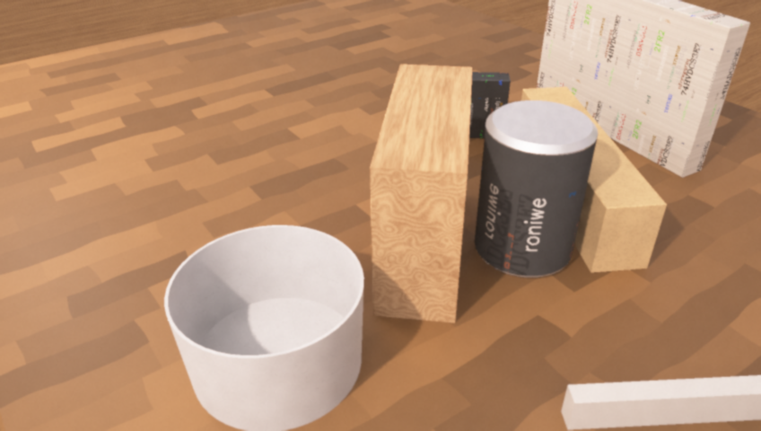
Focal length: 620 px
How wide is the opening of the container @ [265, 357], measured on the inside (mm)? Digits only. 109
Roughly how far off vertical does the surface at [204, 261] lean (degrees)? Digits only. 3
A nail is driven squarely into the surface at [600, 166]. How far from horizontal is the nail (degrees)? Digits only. 90
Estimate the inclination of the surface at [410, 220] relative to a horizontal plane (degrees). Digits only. 90
